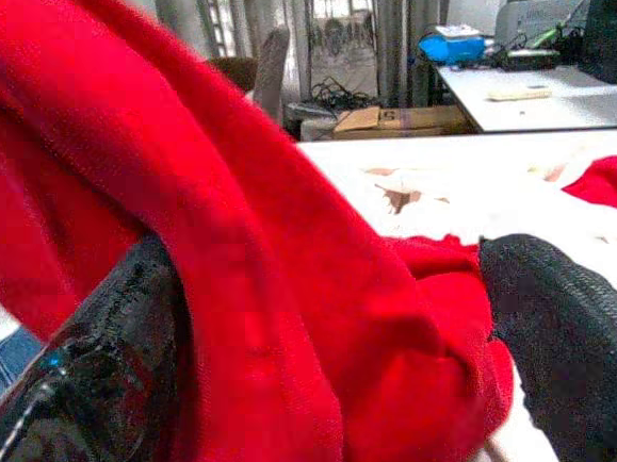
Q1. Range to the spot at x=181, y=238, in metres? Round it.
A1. 0.08 metres

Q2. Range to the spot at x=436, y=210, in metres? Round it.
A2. 0.39 metres

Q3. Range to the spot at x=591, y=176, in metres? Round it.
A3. 0.38 metres

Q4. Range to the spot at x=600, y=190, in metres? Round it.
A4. 0.36 metres

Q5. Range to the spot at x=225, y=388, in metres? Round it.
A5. 0.08 metres

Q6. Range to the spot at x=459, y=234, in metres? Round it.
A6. 0.34 metres

